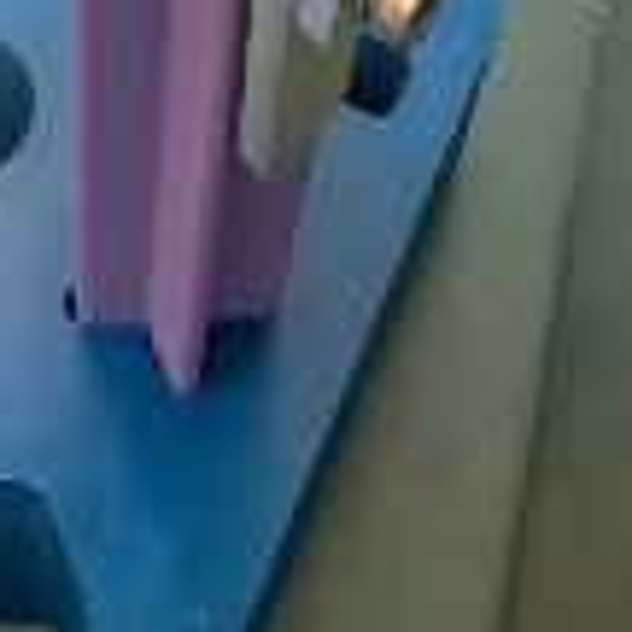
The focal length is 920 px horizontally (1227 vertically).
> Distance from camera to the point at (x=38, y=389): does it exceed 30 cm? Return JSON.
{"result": false}
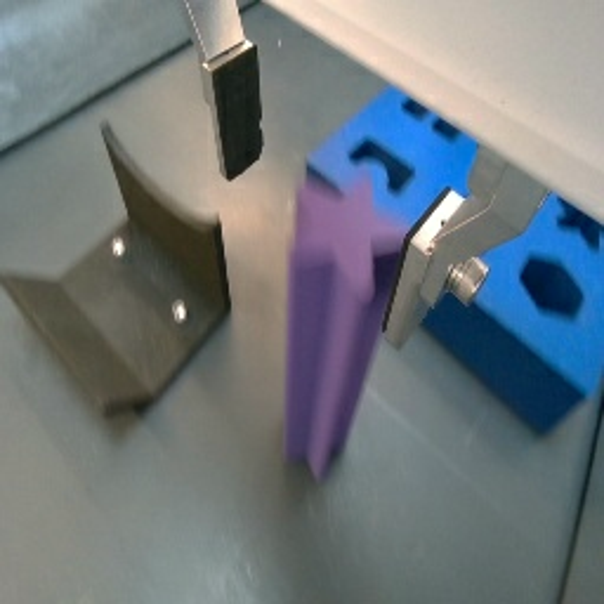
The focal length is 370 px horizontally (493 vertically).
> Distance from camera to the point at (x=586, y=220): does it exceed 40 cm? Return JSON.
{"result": false}
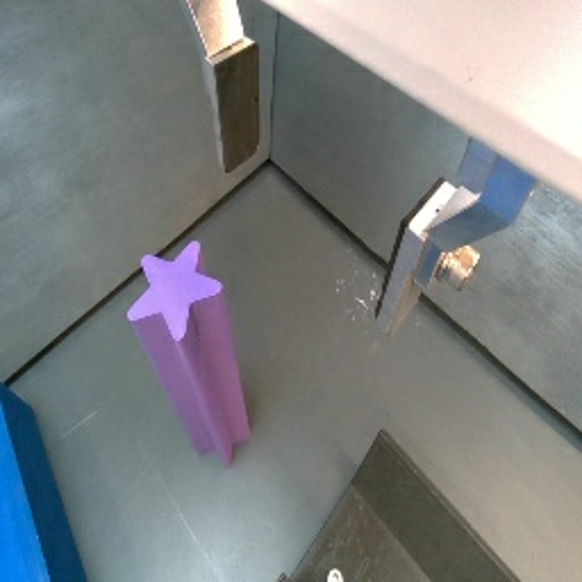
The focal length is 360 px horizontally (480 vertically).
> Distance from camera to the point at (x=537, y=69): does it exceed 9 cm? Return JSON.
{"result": false}
